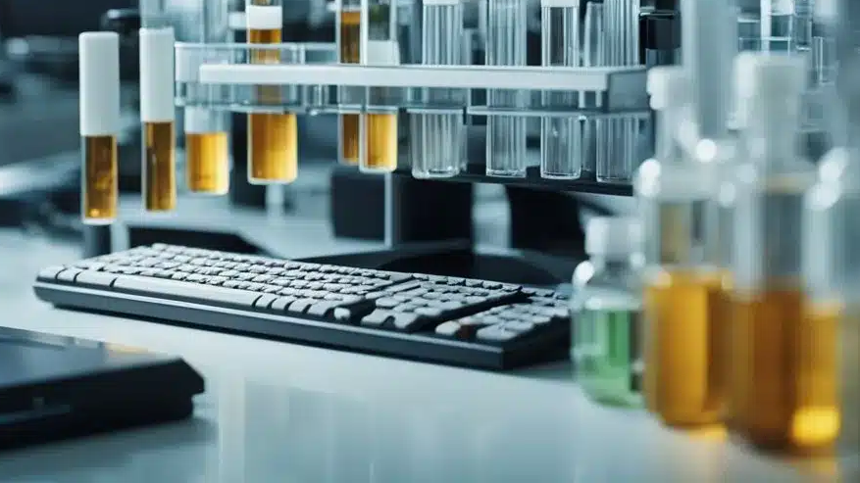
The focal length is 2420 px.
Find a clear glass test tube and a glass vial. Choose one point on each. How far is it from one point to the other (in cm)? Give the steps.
Clear glass test tube: at (561, 21), depth ≈ 138.6 cm
Glass vial: at (680, 267), depth ≈ 113.1 cm
Offset across the image ≈ 12.4 cm
Depth offset = 138.6 − 113.1 = 25.5 cm
Straight-line distance = √(offset across the image² + depth offset²) = √(12.4² + 25.5²) = 28.4 cm
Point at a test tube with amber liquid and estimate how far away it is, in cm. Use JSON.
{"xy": [269, 31], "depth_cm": 147.5}
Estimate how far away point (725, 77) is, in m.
1.174
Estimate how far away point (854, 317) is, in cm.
105.4
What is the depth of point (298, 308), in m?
1.350
